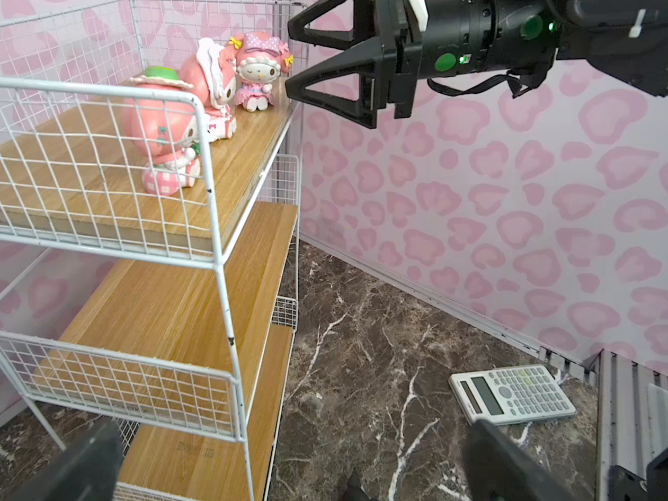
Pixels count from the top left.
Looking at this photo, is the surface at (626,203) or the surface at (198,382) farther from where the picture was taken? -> The surface at (626,203).
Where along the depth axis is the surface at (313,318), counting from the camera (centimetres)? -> Around 68.6cm.
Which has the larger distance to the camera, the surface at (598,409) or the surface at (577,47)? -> The surface at (598,409).
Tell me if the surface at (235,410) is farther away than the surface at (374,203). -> No.
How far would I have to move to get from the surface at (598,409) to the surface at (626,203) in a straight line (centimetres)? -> Around 30.5cm.
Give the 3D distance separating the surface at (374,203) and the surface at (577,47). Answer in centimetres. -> Around 56.9cm.
